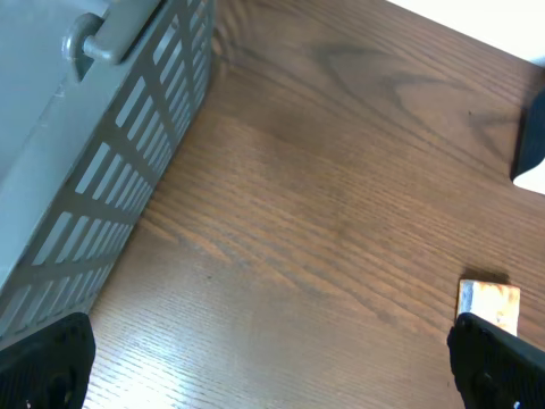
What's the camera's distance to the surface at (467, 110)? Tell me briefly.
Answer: 42.7 cm from the camera.
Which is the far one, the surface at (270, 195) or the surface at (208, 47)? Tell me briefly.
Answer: That would be the surface at (270, 195).
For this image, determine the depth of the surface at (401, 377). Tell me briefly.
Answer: Around 37.9 cm.
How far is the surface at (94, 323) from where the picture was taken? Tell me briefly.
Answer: Approximately 34.5 cm.
